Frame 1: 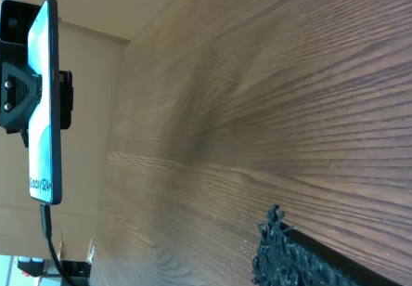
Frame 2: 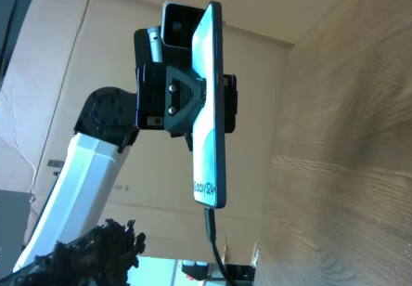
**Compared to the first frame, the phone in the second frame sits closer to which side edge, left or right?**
Right.

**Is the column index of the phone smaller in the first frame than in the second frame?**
Yes.

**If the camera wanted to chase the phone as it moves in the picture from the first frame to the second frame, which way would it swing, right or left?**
Right.

